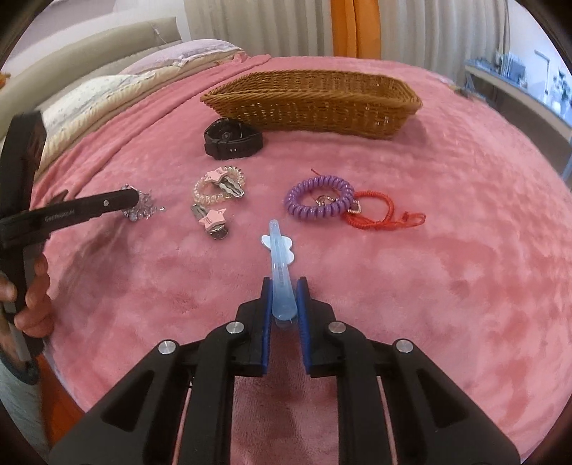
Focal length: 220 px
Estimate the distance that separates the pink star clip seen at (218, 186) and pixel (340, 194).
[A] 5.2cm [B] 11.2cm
B
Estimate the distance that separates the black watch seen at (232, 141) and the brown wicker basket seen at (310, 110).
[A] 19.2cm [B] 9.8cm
B
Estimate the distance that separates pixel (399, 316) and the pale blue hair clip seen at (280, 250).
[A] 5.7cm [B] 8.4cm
B
